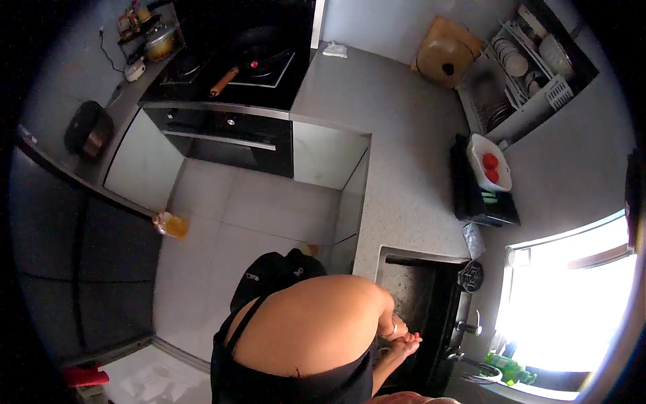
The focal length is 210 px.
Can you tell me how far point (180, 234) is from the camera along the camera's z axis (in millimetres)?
1150

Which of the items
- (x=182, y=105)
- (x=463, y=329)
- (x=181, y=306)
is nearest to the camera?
(x=463, y=329)

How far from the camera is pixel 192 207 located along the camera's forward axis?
1.301 m

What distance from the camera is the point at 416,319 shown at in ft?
2.474

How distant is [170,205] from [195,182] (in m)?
0.272

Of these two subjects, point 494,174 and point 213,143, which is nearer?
point 494,174

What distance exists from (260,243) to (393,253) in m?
0.996

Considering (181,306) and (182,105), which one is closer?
(182,105)

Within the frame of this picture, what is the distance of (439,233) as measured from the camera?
25.98 inches

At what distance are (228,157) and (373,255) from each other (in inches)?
43.83

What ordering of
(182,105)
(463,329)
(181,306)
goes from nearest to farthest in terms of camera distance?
(463,329) → (182,105) → (181,306)

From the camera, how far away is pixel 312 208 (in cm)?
144.0

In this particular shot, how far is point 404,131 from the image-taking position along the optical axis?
74.3 cm

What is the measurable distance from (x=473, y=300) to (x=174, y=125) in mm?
1528

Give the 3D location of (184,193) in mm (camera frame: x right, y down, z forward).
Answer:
(-1031, -66, 1261)

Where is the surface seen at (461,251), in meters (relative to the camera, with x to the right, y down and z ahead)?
(0.515, 0.189, 0.648)

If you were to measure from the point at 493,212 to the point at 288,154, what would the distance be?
0.977 meters

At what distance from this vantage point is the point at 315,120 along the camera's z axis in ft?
2.382

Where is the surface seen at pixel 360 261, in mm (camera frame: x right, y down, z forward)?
(107, 178, 602)

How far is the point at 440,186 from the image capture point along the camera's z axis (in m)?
0.696

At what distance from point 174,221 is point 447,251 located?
1.462m

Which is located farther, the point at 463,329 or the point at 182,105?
the point at 182,105

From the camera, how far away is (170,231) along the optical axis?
106.2 centimetres
